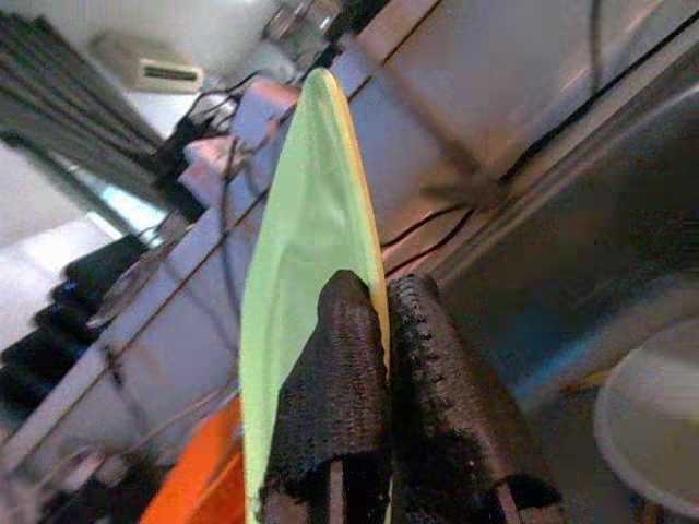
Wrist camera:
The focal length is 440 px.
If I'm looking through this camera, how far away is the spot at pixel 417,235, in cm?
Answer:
About 52.3 cm.
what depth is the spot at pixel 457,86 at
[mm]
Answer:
About 476 mm.
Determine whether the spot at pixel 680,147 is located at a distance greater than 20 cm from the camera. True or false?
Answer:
True.
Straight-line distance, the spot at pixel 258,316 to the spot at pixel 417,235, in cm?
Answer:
About 32.9 cm.
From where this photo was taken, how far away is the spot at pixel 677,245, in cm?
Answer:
About 41.1 cm.
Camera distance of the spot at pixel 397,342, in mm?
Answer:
About 75 mm.
